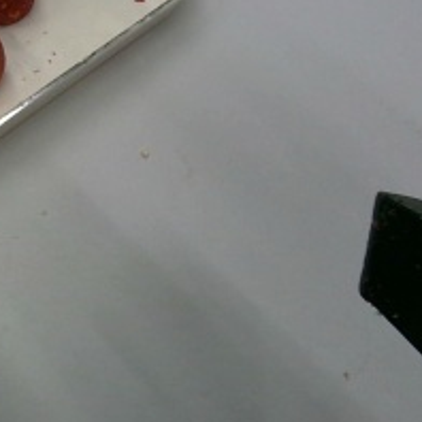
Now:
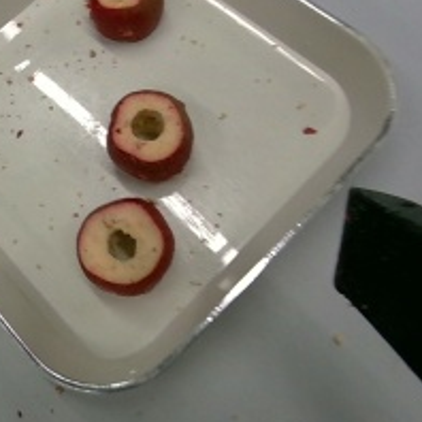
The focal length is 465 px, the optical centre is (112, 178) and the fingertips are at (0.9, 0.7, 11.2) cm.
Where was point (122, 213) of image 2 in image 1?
out of view
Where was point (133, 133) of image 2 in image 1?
out of view
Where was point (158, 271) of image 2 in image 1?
out of view
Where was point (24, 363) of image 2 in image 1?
out of view
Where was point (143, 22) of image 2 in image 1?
out of view
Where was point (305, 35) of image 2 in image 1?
out of view
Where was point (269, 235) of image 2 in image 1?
[93, 54]
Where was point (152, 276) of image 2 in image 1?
out of view
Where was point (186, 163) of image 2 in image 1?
[29, 10]
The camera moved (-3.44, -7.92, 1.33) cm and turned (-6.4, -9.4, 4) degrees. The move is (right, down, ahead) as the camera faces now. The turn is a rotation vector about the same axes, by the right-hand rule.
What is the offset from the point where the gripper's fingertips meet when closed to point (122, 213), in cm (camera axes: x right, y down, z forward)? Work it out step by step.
In image 1: out of view, so can't triangulate
Depth ≈ 14.4 cm
Right of the camera = (x - centre x) * depth / focal length = (122 - 112) * 14.4 / 465 = 0.3 cm
Down from the camera = (y - centre y) * depth / focal length = (213 - 178) * 14.4 / 465 = 1.1 cm
Offset = (right, down, depth) - fingertips = (0.3, 1.1, 14.4) - (0.9, 0.7, 11.2) = (-0.6, 0.4, 3.2) cm
Between the fingers? no
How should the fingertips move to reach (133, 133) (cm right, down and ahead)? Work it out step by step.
In image 1: out of view, so can't triangulate
Depth ≈ 15.2 cm
Right of the camera = (x - centre x) * depth / focal length = (133 - 112) * 15.2 / 465 = 0.7 cm
Down from the camera = (y - centre y) * depth / focal length = (133 - 178) * 15.2 / 465 = -1.5 cm
Offset = (right, down, depth) - fingertips = (0.7, -1.5, 15.2) - (0.9, 0.7, 11.2) = (-0.2, -2.2, 4.0) cm
Between the fingers? no
